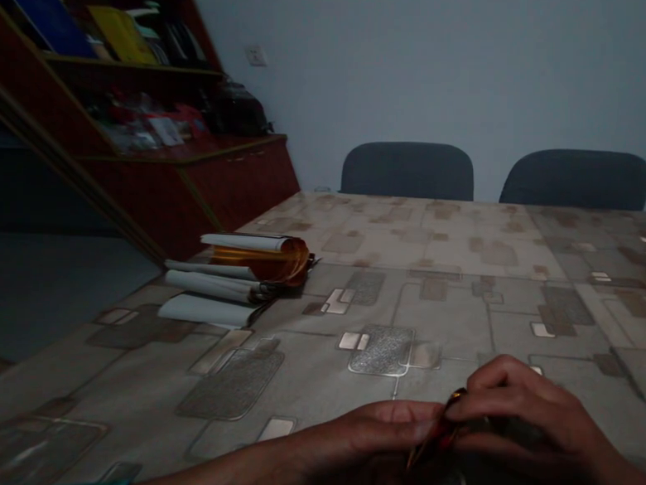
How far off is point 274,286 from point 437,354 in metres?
0.24

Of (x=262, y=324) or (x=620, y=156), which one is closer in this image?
(x=262, y=324)

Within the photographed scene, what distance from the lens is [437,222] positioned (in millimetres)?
564

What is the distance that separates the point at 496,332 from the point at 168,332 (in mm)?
405

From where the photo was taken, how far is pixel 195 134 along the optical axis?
1.69m

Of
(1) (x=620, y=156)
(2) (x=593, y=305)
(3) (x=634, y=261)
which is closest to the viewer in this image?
(2) (x=593, y=305)

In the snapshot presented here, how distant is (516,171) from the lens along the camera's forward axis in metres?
0.61

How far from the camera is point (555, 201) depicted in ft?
1.86

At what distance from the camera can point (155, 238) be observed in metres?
1.54

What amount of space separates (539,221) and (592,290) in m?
0.28

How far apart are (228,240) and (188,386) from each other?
0.24 m

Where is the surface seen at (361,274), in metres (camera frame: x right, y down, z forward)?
(0.061, 0.070, 0.433)

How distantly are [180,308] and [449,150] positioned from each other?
770 mm

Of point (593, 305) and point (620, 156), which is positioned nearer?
point (593, 305)

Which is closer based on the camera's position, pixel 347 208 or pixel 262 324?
pixel 262 324

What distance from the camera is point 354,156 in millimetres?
820

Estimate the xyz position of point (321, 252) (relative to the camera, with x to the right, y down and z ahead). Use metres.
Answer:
(0.000, 0.026, 0.515)

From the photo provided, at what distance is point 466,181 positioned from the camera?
707 millimetres

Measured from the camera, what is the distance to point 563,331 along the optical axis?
0.791ft

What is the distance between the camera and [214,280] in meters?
0.39

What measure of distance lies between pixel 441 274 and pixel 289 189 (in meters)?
1.68

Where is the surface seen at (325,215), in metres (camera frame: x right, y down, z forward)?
(0.010, -0.085, 0.673)

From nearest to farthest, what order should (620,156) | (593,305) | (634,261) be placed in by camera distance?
(593,305), (634,261), (620,156)
